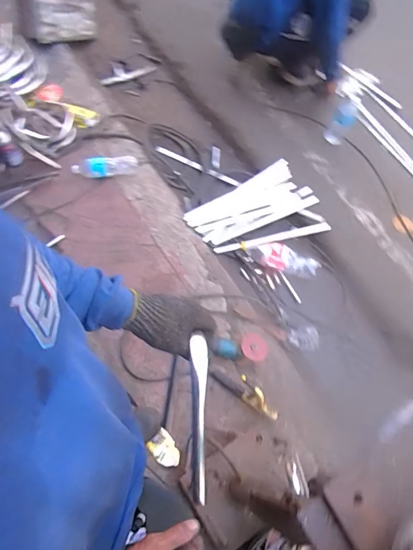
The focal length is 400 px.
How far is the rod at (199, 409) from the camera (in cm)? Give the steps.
Edges: (199, 332), (202, 506)
Actual span ≈ 23.6 cm
Span in pixels = √((202 − 199)² + (506 − 332)²) = 174 px
Distance from the camera = focal length × actual span / span in pixels = 400 × 23.6 / 174 = 54.3 cm
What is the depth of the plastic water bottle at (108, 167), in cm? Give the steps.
Edges: (70, 168), (138, 166)
Actual span ≈ 27.9 cm
Span in pixels = √((138 − 70)² + (168 − 166)²) = 68 px
Distance from the camera = focal length × actual span / span in pixels = 400 × 27.9 / 68 = 164.1 cm
